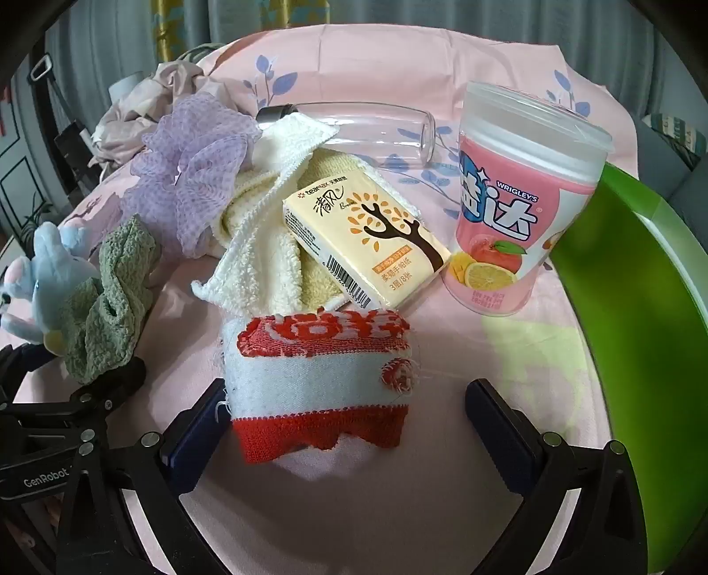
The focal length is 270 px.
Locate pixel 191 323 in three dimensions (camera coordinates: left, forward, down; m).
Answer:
(0.086, 0.129, 0.011)

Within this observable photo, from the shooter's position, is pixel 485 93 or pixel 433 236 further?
pixel 433 236

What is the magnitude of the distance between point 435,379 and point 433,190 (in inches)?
6.38

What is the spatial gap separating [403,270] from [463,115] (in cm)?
7.0

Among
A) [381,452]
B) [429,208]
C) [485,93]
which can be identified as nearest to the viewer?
[485,93]

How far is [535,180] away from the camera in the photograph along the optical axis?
2.68 inches

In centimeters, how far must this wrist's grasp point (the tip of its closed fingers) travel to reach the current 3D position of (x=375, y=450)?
4.4

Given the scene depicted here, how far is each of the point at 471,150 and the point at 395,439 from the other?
0.349ft

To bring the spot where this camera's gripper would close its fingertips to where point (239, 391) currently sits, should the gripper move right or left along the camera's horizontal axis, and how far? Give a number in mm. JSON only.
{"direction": "left", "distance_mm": 36}

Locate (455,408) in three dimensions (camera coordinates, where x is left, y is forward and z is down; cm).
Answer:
(-4.2, 10.0, 4.4)

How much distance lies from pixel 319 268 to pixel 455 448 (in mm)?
101

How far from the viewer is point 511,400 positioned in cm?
9.9

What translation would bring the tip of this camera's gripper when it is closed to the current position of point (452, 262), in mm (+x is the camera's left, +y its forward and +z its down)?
(-50, 2, -57)

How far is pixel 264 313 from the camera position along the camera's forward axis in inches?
4.44

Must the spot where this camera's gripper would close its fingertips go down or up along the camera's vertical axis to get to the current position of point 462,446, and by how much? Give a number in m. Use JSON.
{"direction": "down", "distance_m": 0.020}

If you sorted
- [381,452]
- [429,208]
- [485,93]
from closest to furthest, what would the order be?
[485,93]
[381,452]
[429,208]

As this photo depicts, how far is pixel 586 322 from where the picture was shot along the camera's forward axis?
0.115 m

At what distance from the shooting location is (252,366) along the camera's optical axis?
7.7 centimetres

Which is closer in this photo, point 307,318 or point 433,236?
point 307,318

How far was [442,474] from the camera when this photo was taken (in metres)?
0.083

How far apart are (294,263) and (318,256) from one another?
0.012 metres

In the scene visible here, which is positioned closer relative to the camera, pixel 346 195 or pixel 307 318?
pixel 307 318

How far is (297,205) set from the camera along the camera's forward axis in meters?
0.118

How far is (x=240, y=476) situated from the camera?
0.272 ft

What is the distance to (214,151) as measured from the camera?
122 mm

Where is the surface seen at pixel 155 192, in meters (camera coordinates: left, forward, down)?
(0.121, 0.125, -0.067)

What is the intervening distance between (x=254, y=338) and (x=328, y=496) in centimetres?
6.2
